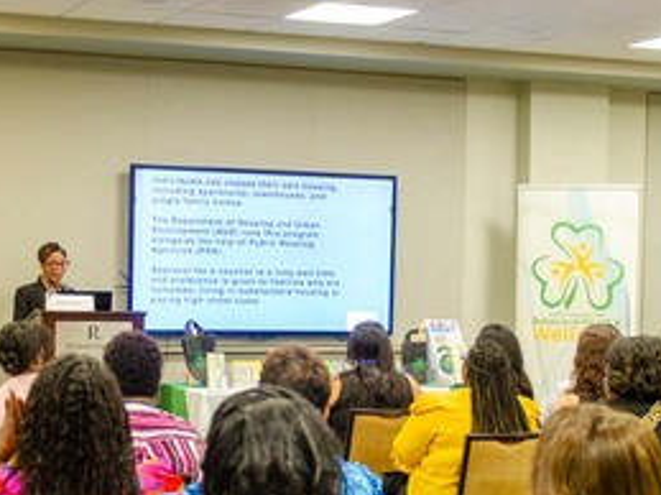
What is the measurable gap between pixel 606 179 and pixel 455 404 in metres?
7.02

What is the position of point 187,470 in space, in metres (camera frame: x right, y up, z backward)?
(-0.41, -0.64, -4.29)

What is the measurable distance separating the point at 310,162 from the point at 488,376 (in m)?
5.83

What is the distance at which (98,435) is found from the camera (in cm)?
320

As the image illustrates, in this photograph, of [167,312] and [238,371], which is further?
[167,312]

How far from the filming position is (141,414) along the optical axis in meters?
4.40

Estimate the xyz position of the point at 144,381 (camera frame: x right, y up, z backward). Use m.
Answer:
(-0.59, -0.43, -4.78)

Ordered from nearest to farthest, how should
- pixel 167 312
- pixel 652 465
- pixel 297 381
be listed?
1. pixel 652 465
2. pixel 297 381
3. pixel 167 312

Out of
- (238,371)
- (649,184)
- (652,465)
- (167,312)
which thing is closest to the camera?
(652,465)

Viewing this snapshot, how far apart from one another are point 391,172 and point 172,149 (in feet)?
5.89

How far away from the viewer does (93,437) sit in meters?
3.20

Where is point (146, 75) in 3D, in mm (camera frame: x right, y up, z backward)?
(-1305, 1220, -10758)

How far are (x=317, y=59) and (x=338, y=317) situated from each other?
190 cm

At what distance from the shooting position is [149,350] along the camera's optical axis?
15.7ft

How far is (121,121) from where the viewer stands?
10636 mm

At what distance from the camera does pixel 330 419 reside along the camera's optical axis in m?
6.76

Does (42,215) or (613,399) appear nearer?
(613,399)

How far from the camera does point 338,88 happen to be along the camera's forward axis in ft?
37.5

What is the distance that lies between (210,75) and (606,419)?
28.5ft

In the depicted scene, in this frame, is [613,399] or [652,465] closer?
[652,465]

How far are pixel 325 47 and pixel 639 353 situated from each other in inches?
224

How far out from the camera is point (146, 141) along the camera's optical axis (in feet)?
35.2

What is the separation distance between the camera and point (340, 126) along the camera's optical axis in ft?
37.5
